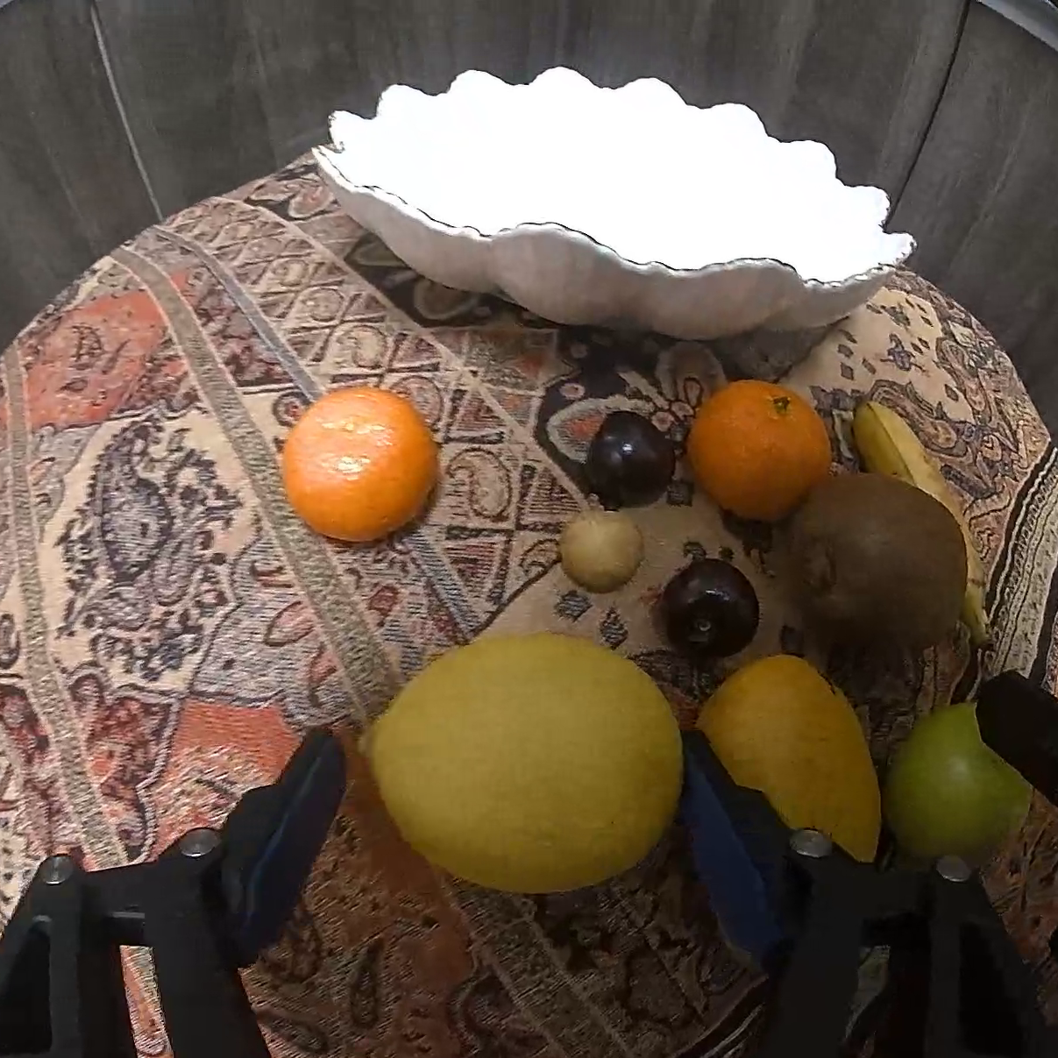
With focus locked on the round beige fruit near (602, 550), does the lemon sit in front of the focus or behind the focus? in front of the focus
In a coordinate system for this image where y increases upward, would the round beige fruit near (602, 550) get a lower y value than the lemon? no
